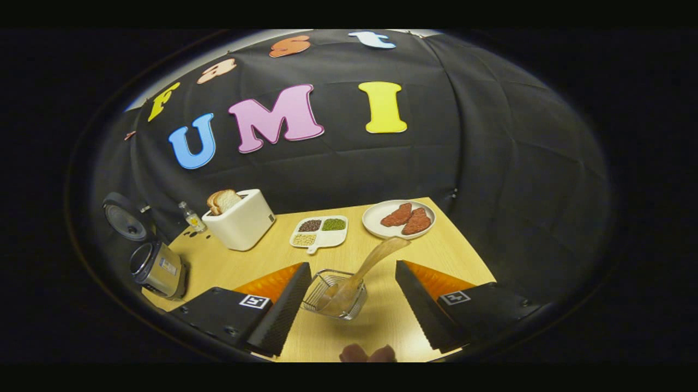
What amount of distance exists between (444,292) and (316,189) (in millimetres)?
583

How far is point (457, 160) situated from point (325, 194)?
1.904 feet

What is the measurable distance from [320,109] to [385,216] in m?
0.435

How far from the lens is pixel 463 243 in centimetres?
30.0

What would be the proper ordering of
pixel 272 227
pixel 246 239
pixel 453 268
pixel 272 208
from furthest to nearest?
pixel 272 208 > pixel 272 227 > pixel 246 239 > pixel 453 268

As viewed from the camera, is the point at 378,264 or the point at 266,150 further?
the point at 266,150

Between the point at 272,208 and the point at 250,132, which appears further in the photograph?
the point at 272,208

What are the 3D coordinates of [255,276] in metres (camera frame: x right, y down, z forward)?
(-0.215, 0.176, 0.298)

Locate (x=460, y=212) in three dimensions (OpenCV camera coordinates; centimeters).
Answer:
(53.8, 1.9, 66.1)

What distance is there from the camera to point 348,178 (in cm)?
59.1

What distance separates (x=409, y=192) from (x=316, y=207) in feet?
1.260

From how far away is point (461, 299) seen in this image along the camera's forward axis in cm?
6.0

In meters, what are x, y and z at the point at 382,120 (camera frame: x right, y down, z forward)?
(0.110, -0.333, 0.462)

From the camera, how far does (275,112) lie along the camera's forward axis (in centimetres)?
41.5

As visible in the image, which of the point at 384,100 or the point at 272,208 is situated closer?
the point at 384,100

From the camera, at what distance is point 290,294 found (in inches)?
3.49

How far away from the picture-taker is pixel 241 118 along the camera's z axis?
39.9cm

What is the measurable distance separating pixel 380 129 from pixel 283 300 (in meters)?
0.564

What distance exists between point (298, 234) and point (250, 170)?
0.372 m

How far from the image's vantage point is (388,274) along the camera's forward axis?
27.5 cm

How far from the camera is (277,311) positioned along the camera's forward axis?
64mm

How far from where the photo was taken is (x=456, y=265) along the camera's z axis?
25.1 cm

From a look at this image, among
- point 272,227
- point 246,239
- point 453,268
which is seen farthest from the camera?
point 272,227
